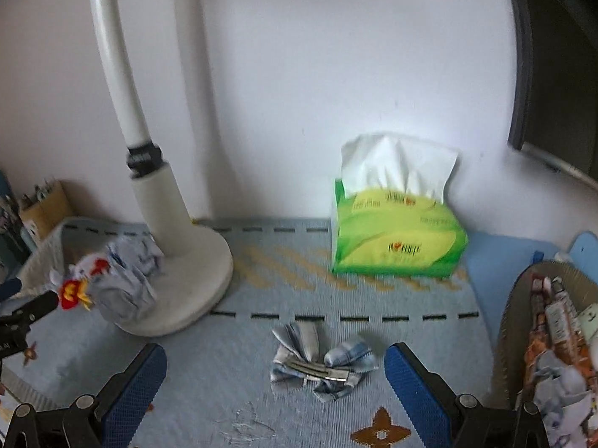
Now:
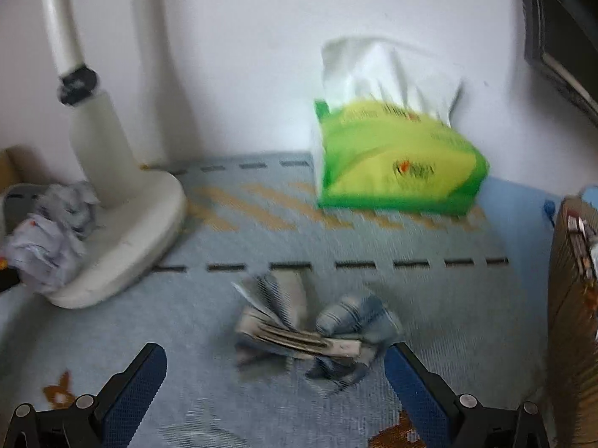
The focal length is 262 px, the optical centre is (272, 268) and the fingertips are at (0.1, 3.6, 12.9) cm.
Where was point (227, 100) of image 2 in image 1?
[265, 172]
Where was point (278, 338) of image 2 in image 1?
[298, 367]
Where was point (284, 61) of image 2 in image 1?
[312, 145]
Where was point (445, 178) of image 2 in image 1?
[430, 253]
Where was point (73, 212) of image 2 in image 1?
[142, 261]
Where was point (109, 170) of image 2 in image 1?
[170, 229]
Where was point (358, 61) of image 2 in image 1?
[370, 152]
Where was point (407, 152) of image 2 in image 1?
[399, 236]
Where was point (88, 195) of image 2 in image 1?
[154, 248]
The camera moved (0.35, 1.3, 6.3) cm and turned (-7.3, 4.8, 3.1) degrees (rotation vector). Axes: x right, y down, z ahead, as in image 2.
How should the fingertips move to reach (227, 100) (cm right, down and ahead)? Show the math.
Same point in image 1: (265, 172)
Lens distortion: too large to triangulate
Estimated depth ≈ 20.6 cm
Right of the camera ≈ -4.3 cm
Down from the camera ≈ -15.8 cm
Offset = (right, down, depth) - fingertips = (-4.3, -15.8, 20.6) - (0.1, 3.6, 12.9) = (-4.4, -19.4, 7.7) cm
Would the fingertips close on that exact spot? no
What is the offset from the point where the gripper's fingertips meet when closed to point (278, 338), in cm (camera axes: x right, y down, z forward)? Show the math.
Same point in image 1: (298, 367)
Lens distortion: too large to triangulate
Estimated depth ≈ 10.5 cm
Right of the camera = (x - centre x) * depth / focal length = (278 - 272) * 10.5 / 262 = 0.2 cm
Down from the camera = (y - centre y) * depth / focal length = (338 - 268) * 10.5 / 262 = 2.8 cm
Offset = (right, down, depth) - fingertips = (0.2, 2.8, 10.5) - (0.1, 3.6, 12.9) = (0.1, -0.8, -2.4) cm
Would the fingertips close on that exact spot? maybe
